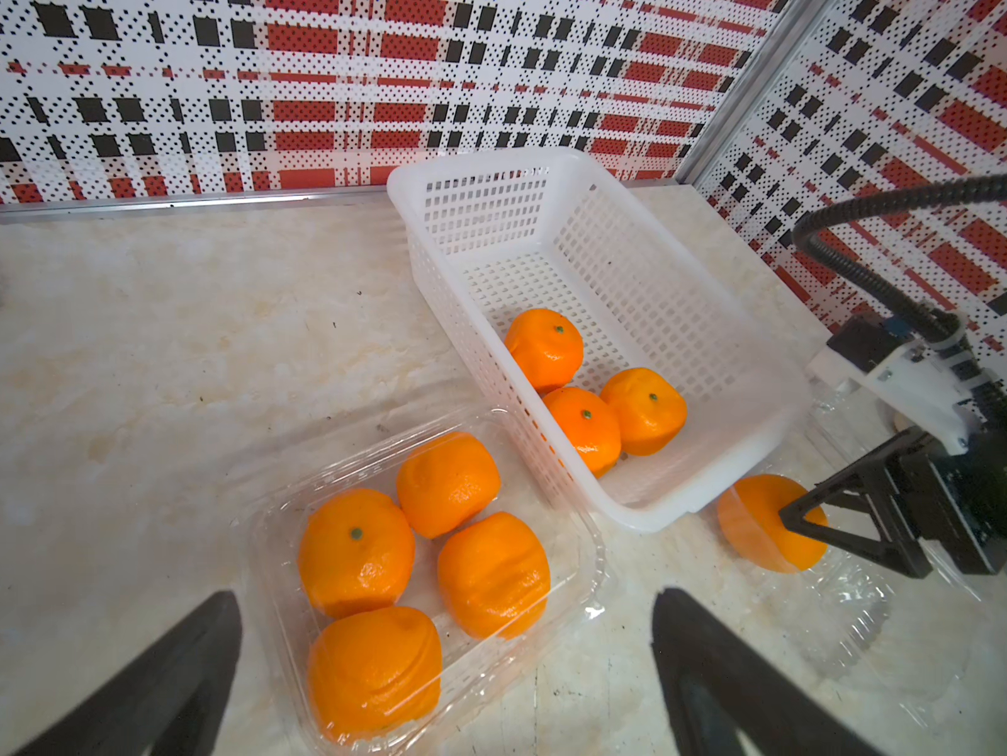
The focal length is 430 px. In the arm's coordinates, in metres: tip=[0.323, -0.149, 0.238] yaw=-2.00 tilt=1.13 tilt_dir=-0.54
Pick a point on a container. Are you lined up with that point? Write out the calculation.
Container: at (483, 665)
Where the gripper would land if lowered vertically: (376, 673)
Error right in the picture ≈ 0.078 m
Error up in the picture ≈ 0.010 m
Picture right, in the arm's axes = (cos(yaw), sin(yaw)) = (cos(-2.00), sin(-2.00)) = (-0.416, -0.909)
Picture up, in the arm's axes = (-sin(yaw), cos(yaw)) = (0.909, -0.416)
Move = error right · picture right + error up · picture up = 0.078 · (-0.416, -0.909) + 0.010 · (0.909, -0.416) = (-0.023, -0.075) m
New position = tip + move = (0.323, -0.149) + (-0.023, -0.075) = (0.300, -0.224) m
Distance to move = √((-0.023)² + (-0.075)²) = 0.078 m
Lined up (within 0.02 m)? 0.078 ≥ 0.02, so no
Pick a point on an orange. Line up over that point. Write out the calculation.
Orange: at (357, 544)
Where the gripper would land if lowered vertically: (376, 673)
Error right in the picture ≈ -0.016 m
Error up in the picture ≈ 0.062 m
Picture right, in the arm's axes = (cos(yaw), sin(yaw)) = (cos(-2.00), sin(-2.00)) = (-0.416, -0.909)
Picture up, in the arm's axes = (-sin(yaw), cos(yaw)) = (0.909, -0.416)
Move = error right · picture right + error up · picture up = -0.016 · (-0.416, -0.909) + 0.062 · (0.909, -0.416) = (0.063, -0.011) m
New position = tip + move = (0.323, -0.149) + (0.063, -0.011) = (0.386, -0.160) m
Distance to move = √(0.063² + (-0.011)²) = 0.064 m
Lined up before moving (within 0.02 m)? 0.064 ≥ 0.02, so no
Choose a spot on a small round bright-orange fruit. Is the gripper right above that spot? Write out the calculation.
Small round bright-orange fruit: at (449, 481)
Where the gripper would land if lowered vertically: (376, 673)
Error right in the picture ≈ 0.038 m
Error up in the picture ≈ 0.101 m
Picture right, in the arm's axes = (cos(yaw), sin(yaw)) = (cos(-2.00), sin(-2.00)) = (-0.416, -0.909)
Picture up, in the arm's axes = (-sin(yaw), cos(yaw)) = (0.909, -0.416)
Move = error right · picture right + error up · picture up = 0.038 · (-0.416, -0.909) + 0.101 · (0.909, -0.416) = (0.076, -0.077) m
New position = tip + move = (0.323, -0.149) + (0.076, -0.077) = (0.399, -0.226) m
Distance to move = √(0.076² + (-0.077)²) = 0.108 m
Lined up (within 0.02 m)? 0.108 ≥ 0.02, so no
